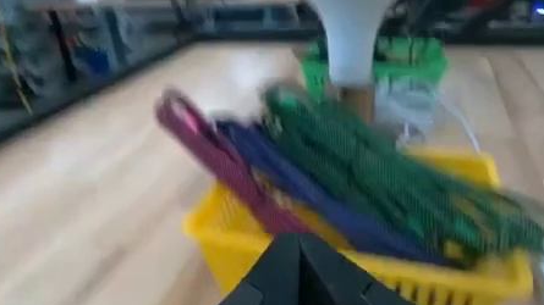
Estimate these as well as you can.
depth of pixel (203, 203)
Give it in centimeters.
22.8 centimeters
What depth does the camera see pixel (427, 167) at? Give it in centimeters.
21.9 centimeters
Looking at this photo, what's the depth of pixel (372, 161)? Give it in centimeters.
22.7 centimeters
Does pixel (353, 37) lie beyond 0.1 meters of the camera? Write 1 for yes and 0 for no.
1
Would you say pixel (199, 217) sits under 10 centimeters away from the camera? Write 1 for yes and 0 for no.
0
